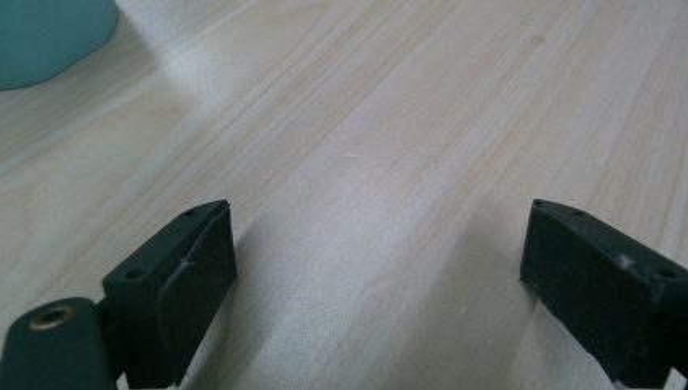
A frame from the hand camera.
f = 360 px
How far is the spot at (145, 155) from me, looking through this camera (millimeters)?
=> approximately 122 millimeters
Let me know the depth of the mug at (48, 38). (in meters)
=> approximately 0.130 meters
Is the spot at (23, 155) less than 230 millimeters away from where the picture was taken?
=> yes
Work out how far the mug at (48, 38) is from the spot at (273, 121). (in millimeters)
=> approximately 89 millimeters
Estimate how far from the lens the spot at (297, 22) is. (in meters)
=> approximately 0.156 meters
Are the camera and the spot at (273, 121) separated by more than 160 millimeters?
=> no
